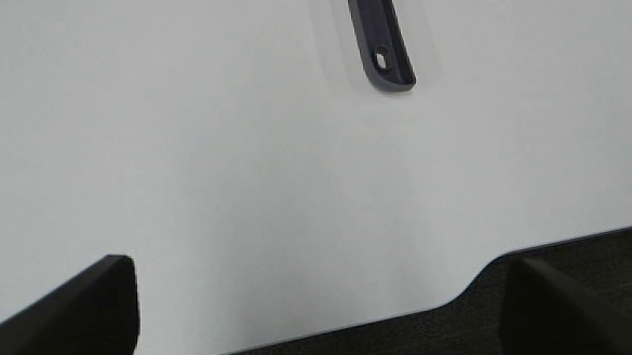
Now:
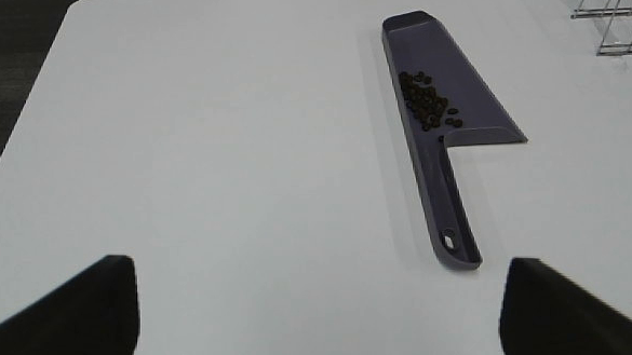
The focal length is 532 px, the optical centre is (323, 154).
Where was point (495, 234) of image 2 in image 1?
[431, 47]
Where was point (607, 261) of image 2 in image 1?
[546, 67]
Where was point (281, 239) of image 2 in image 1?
[191, 71]
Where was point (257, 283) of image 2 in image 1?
[169, 125]
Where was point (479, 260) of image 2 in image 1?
[412, 81]
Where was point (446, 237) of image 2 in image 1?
[378, 56]
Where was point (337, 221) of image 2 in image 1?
[255, 46]
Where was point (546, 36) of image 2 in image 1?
out of view
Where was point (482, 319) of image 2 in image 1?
[415, 142]
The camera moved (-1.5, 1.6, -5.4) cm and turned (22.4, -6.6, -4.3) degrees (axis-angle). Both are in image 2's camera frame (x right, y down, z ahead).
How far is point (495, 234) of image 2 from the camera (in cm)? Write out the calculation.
In image 1: (431, 47)
Lens distortion: small
With the camera's turn undone = (431, 47) rotated by (-22.4, 6.6, 4.3) degrees = (498, 269)
Parallax in y = 269 - 234 = 35 px
Pixels from centre = 269 - 154 = 115 px
Depth = (focal length * move down - pixels from centre * move ahead) / parallax = (532 * 1.6 - 115 * (-5.4)) / 35 = (851.2 - (-621)) / 35 = 1472.2 / 35 = 42.1 cm
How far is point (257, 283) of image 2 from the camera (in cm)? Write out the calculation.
In image 1: (169, 125)
Lens distortion: small
With the camera's turn undone = (169, 125) rotated by (-22.4, 6.6, 4.3) degrees = (223, 328)
Parallax in y = 328 - 283 = 45 px
Pixels from centre = 328 - 154 = 174 px
Depth = (focal length * move down - pixels from centre * move ahead) / parallax = (532 * 1.6 - 174 * (-5.4)) / 45 = (851.2 - (-939.6)) / 45 = 1790.8 / 45 = 39.8 cm
